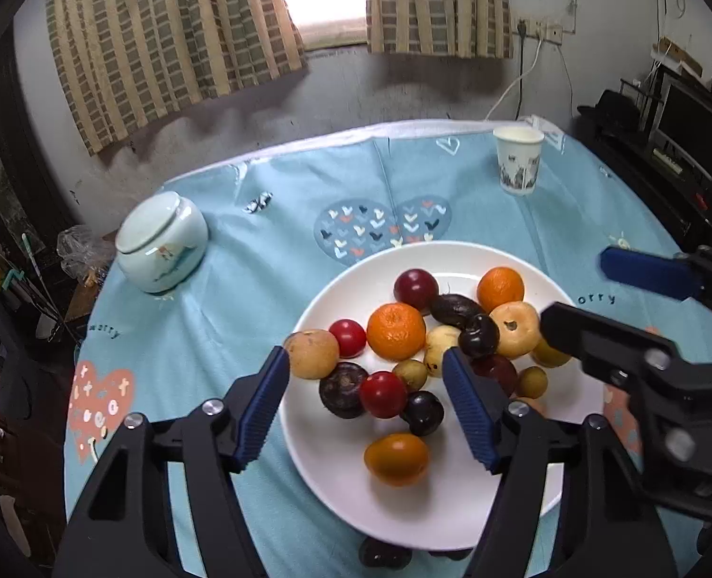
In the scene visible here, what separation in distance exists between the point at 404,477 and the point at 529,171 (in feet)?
1.210

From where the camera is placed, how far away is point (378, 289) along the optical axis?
26.1 centimetres

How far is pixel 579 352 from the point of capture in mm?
71

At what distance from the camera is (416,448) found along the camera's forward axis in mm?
160

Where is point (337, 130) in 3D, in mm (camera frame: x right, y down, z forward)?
(-66, -549, 907)

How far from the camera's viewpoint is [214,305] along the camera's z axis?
29.3cm

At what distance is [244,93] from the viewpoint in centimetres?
74.1

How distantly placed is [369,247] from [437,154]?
221 mm

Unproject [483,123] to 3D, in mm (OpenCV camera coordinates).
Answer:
(248, -321, 461)

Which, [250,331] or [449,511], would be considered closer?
[449,511]

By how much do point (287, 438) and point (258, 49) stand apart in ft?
2.829

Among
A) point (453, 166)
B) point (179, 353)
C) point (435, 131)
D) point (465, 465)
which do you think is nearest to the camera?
point (465, 465)

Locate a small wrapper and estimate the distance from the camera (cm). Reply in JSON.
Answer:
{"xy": [258, 202], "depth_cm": 39.1}

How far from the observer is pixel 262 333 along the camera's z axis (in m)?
0.268

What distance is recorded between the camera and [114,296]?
0.316m

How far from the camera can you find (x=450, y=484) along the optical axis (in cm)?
16.5

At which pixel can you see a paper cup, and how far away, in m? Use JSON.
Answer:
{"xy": [518, 159], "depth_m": 0.300}

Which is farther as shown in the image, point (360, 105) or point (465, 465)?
point (360, 105)

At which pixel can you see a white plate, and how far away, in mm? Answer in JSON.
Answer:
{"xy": [346, 472], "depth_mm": 178}

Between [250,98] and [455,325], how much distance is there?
0.950m

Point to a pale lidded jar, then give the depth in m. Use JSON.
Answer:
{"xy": [161, 240], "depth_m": 0.277}
